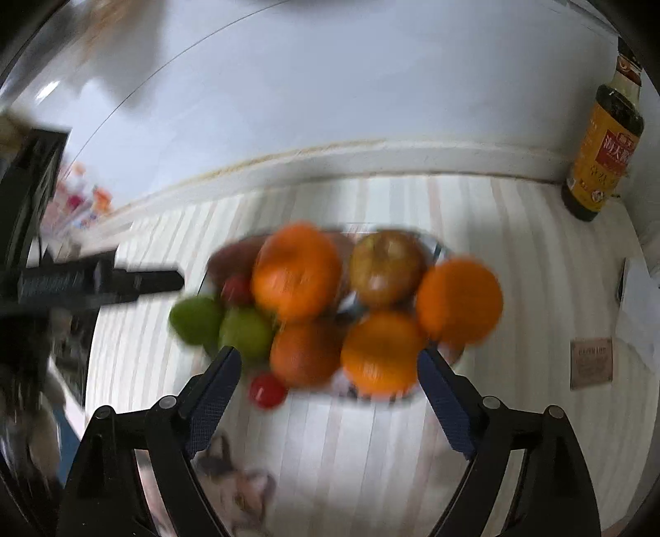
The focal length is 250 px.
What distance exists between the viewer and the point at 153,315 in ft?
1.022

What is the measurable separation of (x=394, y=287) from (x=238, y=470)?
0.234 m

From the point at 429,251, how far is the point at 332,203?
133mm

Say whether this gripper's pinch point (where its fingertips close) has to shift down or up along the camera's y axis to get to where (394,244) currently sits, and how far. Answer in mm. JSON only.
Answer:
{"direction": "up", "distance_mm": 63}

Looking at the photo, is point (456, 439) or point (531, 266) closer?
point (456, 439)

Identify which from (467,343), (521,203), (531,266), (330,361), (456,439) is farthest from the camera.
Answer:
(521,203)

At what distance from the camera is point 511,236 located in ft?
0.697

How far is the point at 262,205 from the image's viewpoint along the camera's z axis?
32.3 cm

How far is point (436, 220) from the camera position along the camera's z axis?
24.4cm

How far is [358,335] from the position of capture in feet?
0.561

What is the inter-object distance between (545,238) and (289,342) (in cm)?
27.7

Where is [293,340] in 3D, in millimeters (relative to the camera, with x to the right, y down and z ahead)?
(-24, 42, 175)

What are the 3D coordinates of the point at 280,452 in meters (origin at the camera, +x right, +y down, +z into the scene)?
(-0.045, 0.158, 0.196)

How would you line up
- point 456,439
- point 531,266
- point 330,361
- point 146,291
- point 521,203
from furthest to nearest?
point 521,203
point 531,266
point 330,361
point 146,291
point 456,439

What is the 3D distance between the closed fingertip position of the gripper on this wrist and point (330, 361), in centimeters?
4.7

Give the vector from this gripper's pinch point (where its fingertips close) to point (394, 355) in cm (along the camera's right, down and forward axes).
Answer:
(4.0, 1.0, 2.4)

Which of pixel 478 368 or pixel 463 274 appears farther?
pixel 478 368

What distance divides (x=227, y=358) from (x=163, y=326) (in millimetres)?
273

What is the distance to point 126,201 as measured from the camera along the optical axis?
39.0 cm

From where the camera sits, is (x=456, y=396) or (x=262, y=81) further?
(x=262, y=81)

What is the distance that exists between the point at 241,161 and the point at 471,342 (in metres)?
0.333

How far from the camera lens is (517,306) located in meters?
0.187

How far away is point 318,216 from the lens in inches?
11.36

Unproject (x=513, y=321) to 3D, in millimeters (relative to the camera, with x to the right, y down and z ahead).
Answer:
(166, 36, 183)

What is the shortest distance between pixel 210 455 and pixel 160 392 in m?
0.112

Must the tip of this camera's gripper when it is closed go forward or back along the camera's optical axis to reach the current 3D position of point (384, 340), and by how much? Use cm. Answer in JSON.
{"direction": "forward", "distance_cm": 2.9}

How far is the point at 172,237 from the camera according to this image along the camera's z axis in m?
0.366
